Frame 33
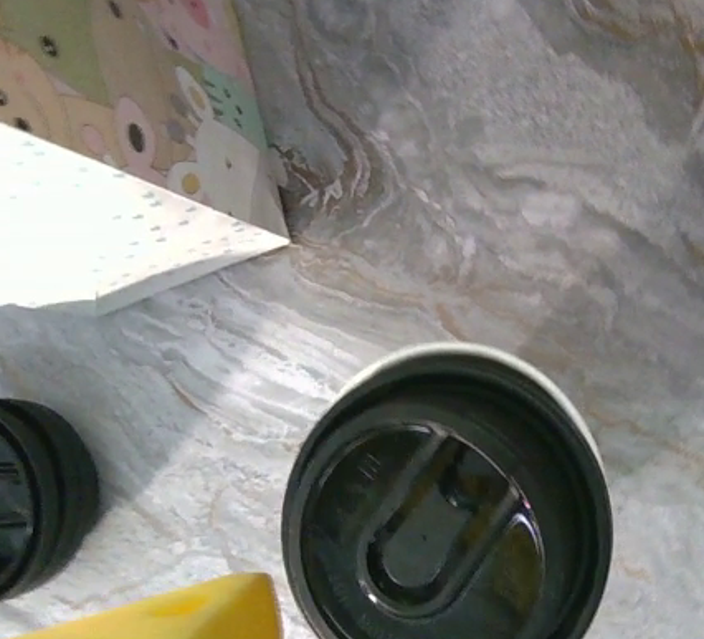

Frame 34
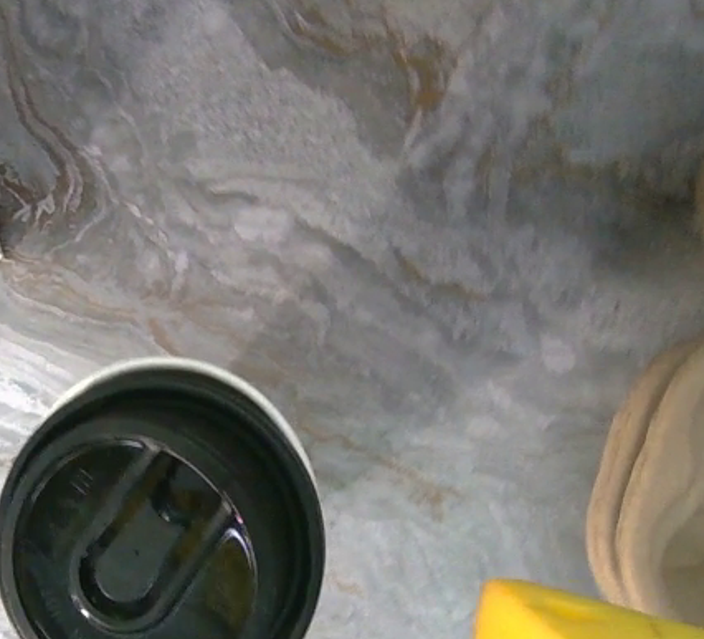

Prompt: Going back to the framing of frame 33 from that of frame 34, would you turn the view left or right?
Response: Left

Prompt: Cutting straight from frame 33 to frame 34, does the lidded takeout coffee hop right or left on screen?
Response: Left

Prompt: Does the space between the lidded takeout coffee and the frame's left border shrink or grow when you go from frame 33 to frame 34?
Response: Shrink

